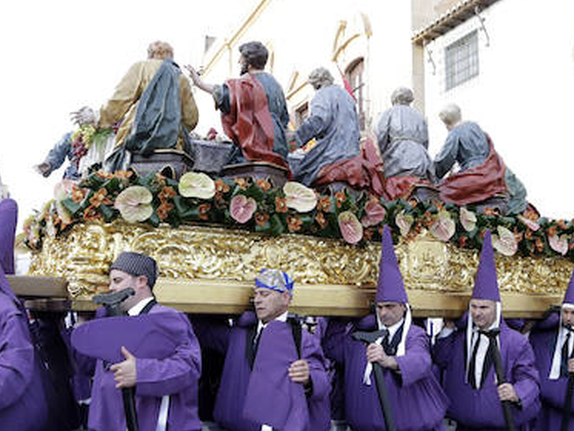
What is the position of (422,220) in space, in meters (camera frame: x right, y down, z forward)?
(1.02, 0.05, 5.19)

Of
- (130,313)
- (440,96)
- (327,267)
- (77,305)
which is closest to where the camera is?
(130,313)

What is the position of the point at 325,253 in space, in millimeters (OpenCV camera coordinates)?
(261, 270, 4720)

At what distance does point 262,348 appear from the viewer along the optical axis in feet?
12.0

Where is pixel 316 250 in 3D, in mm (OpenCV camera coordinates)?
(196, 247, 4684)

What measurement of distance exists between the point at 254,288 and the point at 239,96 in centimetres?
158

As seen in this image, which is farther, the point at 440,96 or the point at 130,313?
the point at 440,96

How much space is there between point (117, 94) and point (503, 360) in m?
3.31

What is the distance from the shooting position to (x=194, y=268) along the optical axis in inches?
165

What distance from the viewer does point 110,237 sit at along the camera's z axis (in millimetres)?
3975

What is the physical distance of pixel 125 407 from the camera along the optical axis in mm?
3005

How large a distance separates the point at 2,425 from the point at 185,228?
1597mm

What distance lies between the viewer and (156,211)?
407 cm

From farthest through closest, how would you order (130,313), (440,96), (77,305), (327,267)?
(440,96)
(327,267)
(77,305)
(130,313)

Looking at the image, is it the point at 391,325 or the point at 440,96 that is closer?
the point at 391,325

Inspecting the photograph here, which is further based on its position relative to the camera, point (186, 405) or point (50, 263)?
point (50, 263)

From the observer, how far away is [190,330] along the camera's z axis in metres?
3.50

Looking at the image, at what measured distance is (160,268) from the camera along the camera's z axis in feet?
13.3

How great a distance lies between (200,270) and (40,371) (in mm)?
1129

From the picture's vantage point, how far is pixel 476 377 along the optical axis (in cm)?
483

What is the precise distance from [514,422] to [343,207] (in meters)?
1.95

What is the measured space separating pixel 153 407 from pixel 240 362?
78 cm

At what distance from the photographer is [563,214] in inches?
559
